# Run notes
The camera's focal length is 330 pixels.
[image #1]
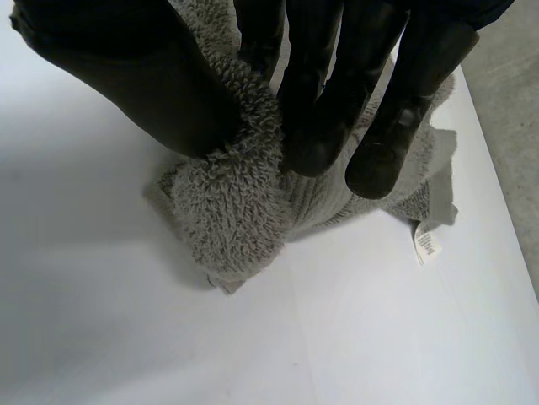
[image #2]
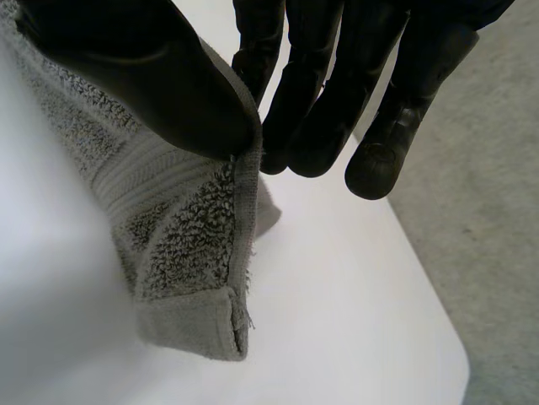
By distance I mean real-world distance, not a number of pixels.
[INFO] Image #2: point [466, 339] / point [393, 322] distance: 9.8 inches.
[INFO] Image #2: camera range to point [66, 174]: 9.8 inches.
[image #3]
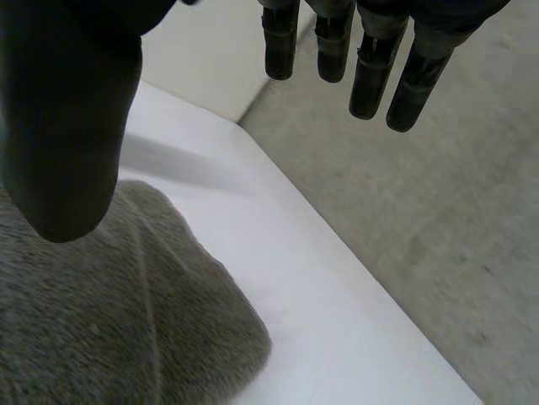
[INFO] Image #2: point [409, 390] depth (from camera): 18.4 inches.
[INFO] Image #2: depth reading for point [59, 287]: 8.8 inches.
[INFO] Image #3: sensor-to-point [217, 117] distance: 35.9 inches.
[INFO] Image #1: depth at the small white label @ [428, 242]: 12.6 inches.
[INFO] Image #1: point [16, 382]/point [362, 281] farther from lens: Point [362, 281].
